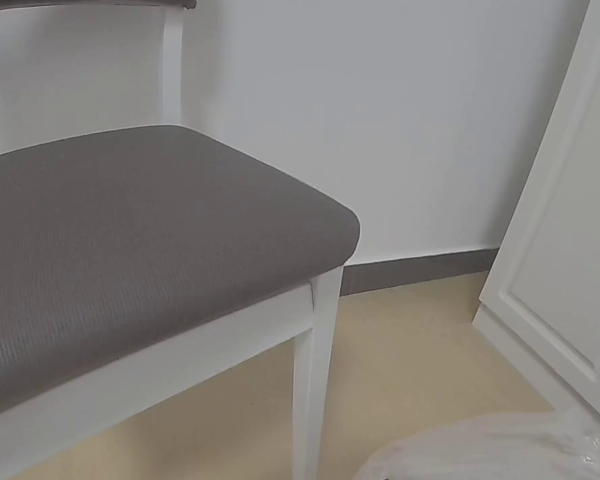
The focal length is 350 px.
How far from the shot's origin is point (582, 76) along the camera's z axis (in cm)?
48.0

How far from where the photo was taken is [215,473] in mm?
471

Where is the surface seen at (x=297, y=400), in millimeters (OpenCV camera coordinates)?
(-8, 159, 332)

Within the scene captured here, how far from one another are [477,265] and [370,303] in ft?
1.43

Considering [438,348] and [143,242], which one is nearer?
[143,242]

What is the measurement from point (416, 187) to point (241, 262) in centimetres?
70.9

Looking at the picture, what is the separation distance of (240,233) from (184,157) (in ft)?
0.53

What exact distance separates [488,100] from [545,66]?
219 millimetres

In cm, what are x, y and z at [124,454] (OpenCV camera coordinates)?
(-30.5, 32.4, 49.0)

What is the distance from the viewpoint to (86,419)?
0.560ft

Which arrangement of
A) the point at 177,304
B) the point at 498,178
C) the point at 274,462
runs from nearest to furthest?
1. the point at 177,304
2. the point at 274,462
3. the point at 498,178

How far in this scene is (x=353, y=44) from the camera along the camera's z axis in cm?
60.9

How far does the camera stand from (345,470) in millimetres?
476

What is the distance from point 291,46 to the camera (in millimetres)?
584

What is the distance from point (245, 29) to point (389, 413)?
707mm

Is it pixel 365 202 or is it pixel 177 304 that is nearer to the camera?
pixel 177 304

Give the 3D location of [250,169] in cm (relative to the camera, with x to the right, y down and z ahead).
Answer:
(-4.3, -6.1, 31.0)

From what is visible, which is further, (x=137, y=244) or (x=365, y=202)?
(x=365, y=202)

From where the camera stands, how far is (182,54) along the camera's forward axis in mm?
541

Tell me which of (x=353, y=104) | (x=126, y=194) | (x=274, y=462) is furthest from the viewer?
(x=353, y=104)

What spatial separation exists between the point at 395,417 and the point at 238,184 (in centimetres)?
51.2

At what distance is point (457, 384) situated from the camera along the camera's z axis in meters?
0.63

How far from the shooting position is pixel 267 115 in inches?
24.91
